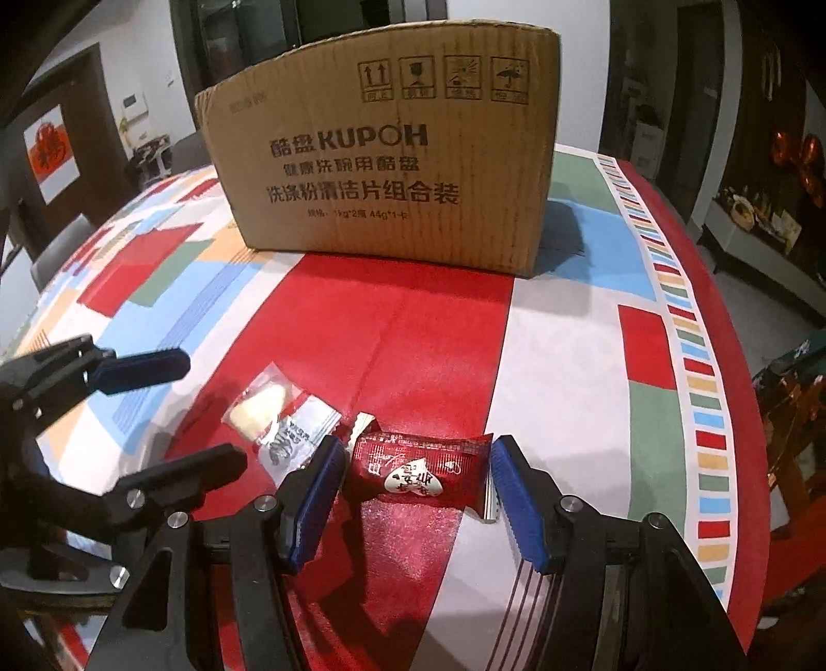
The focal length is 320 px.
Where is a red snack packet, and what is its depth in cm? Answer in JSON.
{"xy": [421, 466], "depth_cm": 10.8}
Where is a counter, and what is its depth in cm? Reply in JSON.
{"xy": [562, 372], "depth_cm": 15.0}
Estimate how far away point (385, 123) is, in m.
0.132
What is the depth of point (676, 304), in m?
0.174
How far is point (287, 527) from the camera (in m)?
0.069
